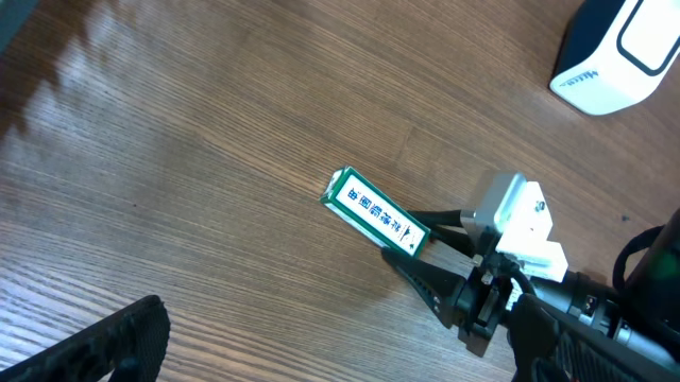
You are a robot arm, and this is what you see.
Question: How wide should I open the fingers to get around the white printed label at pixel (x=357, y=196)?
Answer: 2.2 cm

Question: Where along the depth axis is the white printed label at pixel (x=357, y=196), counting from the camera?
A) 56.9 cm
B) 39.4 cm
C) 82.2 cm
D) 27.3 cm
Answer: D

